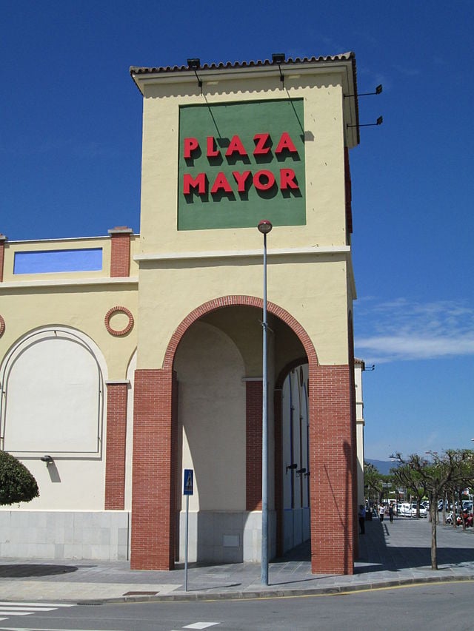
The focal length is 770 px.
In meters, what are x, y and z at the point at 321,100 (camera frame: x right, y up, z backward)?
(2.48, 6.36, -22.81)

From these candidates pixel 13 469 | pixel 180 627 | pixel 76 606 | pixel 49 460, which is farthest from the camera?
pixel 49 460

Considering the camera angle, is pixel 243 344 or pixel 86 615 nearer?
pixel 86 615

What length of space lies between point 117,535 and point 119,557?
66 cm

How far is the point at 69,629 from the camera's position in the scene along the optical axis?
41.7 ft

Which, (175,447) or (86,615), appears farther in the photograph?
(175,447)

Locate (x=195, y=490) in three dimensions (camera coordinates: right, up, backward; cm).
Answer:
(-133, -554, -2447)

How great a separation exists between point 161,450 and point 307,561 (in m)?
6.15

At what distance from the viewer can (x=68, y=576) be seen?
66.9 ft

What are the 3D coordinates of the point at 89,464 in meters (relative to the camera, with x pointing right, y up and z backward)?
(-4.68, -4.76, -24.59)

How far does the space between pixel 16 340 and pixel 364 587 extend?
1402 cm

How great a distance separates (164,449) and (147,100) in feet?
34.8

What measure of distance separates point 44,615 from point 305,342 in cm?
1015

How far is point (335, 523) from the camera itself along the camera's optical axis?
20.3 m

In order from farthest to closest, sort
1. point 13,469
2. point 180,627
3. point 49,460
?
point 49,460
point 13,469
point 180,627

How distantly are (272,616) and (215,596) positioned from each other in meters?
3.25

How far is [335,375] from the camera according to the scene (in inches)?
834

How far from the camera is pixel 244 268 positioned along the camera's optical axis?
22312 millimetres

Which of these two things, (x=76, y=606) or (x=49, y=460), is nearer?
(x=76, y=606)

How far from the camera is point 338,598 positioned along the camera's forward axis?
16938 millimetres

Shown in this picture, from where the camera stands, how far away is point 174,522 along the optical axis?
2200 cm

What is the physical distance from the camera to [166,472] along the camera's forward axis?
21.5 m

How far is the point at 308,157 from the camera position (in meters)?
22.6
